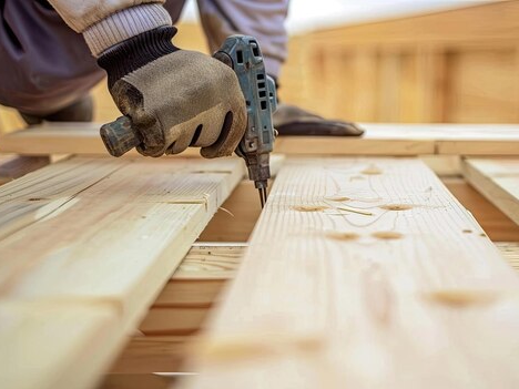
* **the work glove near 175,95 est. width (m):** 0.116
* **the ribbed cuff near 136,52 tip-to-tip length (m):** 0.084
